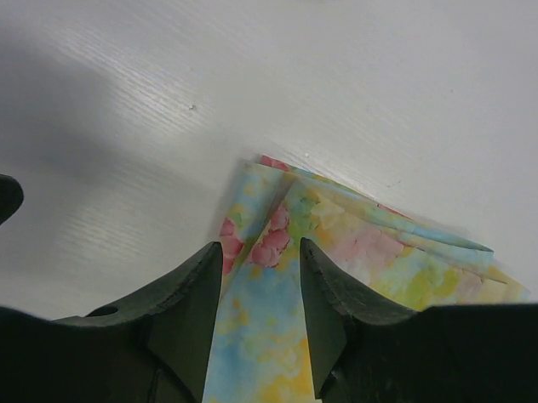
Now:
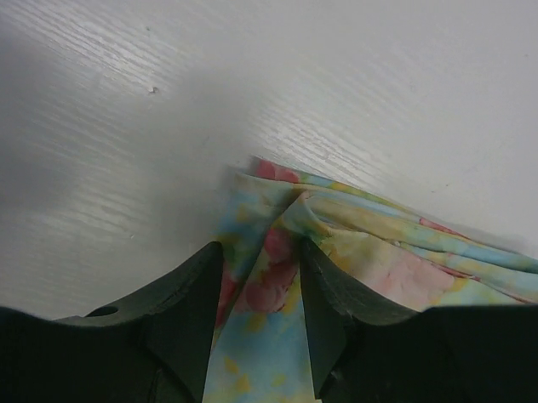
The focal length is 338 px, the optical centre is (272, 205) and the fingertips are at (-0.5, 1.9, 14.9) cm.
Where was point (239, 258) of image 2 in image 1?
[245, 224]
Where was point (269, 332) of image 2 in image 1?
[264, 282]
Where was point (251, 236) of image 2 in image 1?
[254, 207]
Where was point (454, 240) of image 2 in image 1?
[404, 221]
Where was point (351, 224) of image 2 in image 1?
[330, 203]
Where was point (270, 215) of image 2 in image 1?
[267, 191]
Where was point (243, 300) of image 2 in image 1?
[249, 257]
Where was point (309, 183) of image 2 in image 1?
[296, 172]
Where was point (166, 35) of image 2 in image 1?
[203, 73]
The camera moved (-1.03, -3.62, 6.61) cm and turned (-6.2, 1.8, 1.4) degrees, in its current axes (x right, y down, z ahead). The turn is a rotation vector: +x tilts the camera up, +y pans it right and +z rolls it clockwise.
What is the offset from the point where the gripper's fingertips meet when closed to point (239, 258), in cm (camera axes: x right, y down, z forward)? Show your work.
In image 1: (245, 224)
Lens distortion: small
With the camera's turn undone = (245, 224) rotated by (6.2, -1.8, -1.4) degrees = (234, 188)
Disparity in y = 188 − 258 = -70 px
Pixels from centre = 188 − 205 = -17 px
Depth = (focal length × move down − pixels from centre × move ahead) / disparity = (338 × (-3.62) − (-17) × 6.61) / (-70) = (-1223.56 − (-112.37)) / (-70) = -1111.19 / (-70) = 15.9 cm
Right of the camera = (x − centre x) × depth / focal length = (239 − 272) × 15.9 / 338 = -1.6 cm
Down from the camera = (y − centre y) × depth / focal length = (258 − 205) × 15.9 / 338 = 2.5 cm
From the fingertips = (right, down, depth) − fingertips = (-1.6, 2.5, 15.9) − (-0.5, 1.9, 14.9) = (-1.1, 0.6, 1.0) cm
Would closing now pinch that exact spot? maybe
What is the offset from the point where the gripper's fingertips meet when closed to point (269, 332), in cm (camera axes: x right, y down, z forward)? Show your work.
In image 1: (264, 282)
Lens distortion: small
With the camera's turn undone = (264, 282) rotated by (6.2, -1.8, -1.4) degrees = (255, 245)
Disparity in y = 245 − 332 = -87 px
Pixels from centre = 245 − 205 = 40 px
Depth = (focal length × move down − pixels from centre × move ahead) / disparity = (338 × (-3.62) − 40 × 6.61) / (-87) = (-1223.56 − 264.4) / (-87) = -1487.96 / (-87) = 17.1 cm
Right of the camera = (x − centre x) × depth / focal length = (269 − 272) × 17.1 / 338 = -0.2 cm
Down from the camera = (y − centre y) × depth / focal length = (332 − 205) × 17.1 / 338 = 6.4 cm
From the fingertips = (right, down, depth) − fingertips = (-0.2, 6.4, 17.1) − (-0.5, 1.9, 14.9) = (0.3, 4.5, 2.2) cm
Would closing now pinch that exact spot? no
